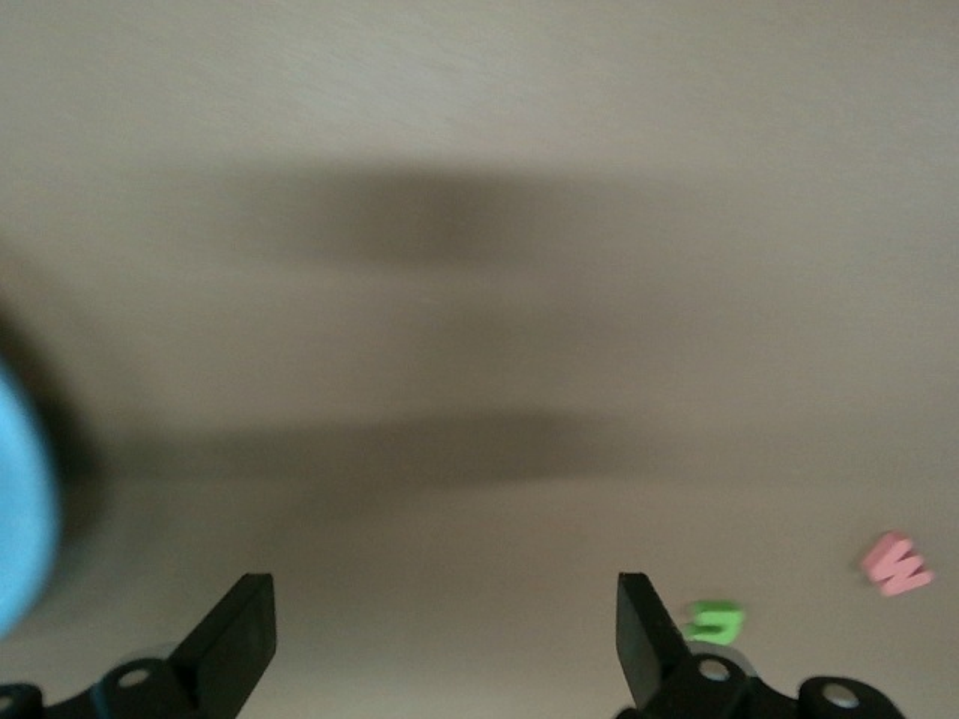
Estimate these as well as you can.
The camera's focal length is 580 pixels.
What's the approach-axis offset to the blue plate near (27, 486) from the fingertips? Close to 47 millimeters.
My hand camera: how far up or down to the blue plate near (27, 486) from my aim? 14 millimeters up relative to the gripper axis.
To grab the blue plate near (27, 486), do I steer left or right? I'd say left.
